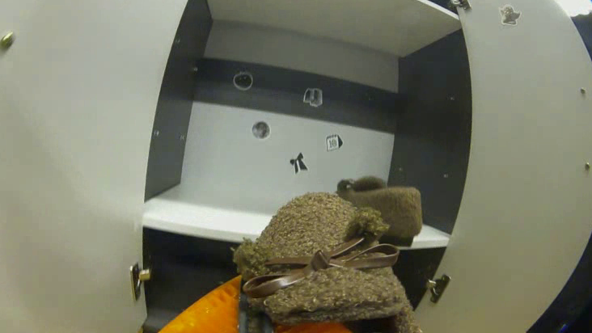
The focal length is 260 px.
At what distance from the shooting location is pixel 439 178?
16.52 inches

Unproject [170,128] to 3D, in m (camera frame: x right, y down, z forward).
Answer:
(-0.210, -0.074, 0.393)

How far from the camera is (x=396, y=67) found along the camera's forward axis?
23.54 inches

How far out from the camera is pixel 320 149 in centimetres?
59.8

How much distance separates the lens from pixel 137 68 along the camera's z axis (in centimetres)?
19.3

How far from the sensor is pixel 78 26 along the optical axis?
0.09 meters

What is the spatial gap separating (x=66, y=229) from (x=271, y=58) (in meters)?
0.55

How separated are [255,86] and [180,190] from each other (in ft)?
1.00

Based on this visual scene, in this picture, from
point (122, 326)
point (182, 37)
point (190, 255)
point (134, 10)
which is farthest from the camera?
point (190, 255)

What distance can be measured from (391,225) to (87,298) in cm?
31.7

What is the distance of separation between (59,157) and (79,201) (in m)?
0.05

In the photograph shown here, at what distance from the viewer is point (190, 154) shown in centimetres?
55.1

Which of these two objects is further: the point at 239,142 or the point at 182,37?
the point at 239,142

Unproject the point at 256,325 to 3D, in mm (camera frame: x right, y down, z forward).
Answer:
(-13, 72, 84)

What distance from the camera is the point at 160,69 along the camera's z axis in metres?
0.25

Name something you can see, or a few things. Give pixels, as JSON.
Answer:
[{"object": "fuzzy brown shoe", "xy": [324, 255]}]

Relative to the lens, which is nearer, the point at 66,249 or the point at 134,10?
the point at 66,249

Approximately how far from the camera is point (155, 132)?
0.32 metres
